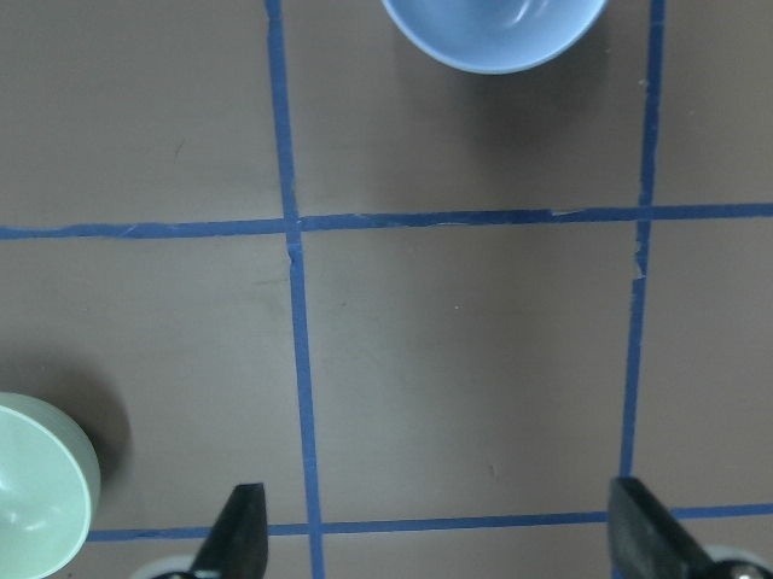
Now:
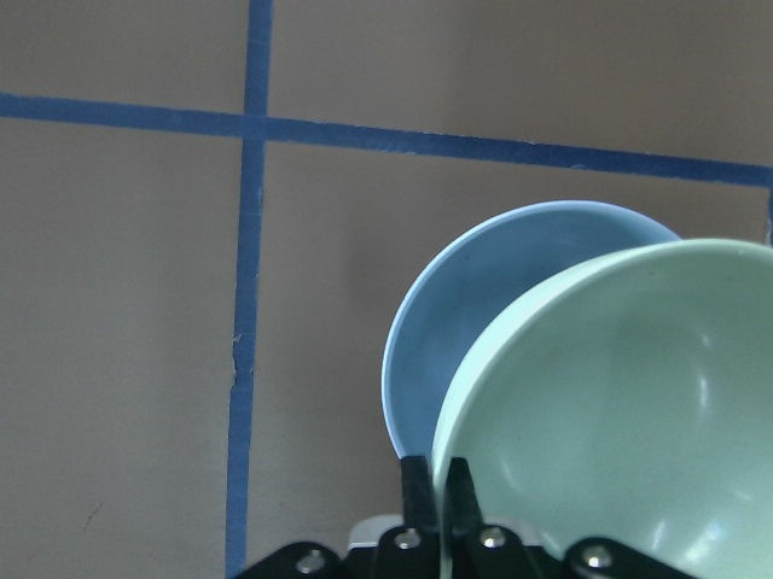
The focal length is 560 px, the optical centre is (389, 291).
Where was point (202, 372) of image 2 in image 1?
[247, 17]
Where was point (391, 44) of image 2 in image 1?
out of view
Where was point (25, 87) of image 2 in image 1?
out of view
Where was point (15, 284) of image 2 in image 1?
out of view
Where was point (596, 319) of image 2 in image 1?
out of view
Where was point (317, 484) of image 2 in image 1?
[342, 105]
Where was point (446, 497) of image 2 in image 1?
on the gripper
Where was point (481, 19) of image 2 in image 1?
out of view
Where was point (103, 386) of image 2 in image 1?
[176, 37]
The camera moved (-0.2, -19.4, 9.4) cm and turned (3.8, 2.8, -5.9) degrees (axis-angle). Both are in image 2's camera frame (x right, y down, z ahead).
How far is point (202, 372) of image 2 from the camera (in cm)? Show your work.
Match in image 1: (247, 17)
Lens distortion: small
Corrected for the turn = (247, 17) rotated by (-3.8, -2.8, 5.9) degrees = (249, 44)
Disparity in y = 44 - 372 = -328 px
Pixels from centre = 44 - 291 = -247 px
Depth = (focal length × move down - pixels from centre × move ahead) / disparity = (560 × (-19.4) - (-247) × 9.4) / (-328) = (-10864 - (-2321.8)) / (-328) = -8542.2 / (-328) = 26.0 cm
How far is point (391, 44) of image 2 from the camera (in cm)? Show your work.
Match in image 1: out of view, so can't triangulate
Estimated depth ≈ 24.0 cm
